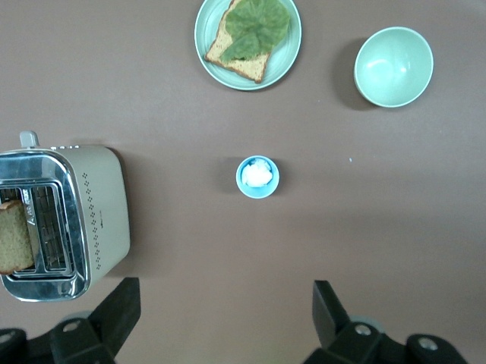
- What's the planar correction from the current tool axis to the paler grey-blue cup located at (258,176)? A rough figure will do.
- 3 centimeters to the right, 4 centimeters up
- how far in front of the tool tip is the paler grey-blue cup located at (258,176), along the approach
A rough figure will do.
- approximately 41 centimeters
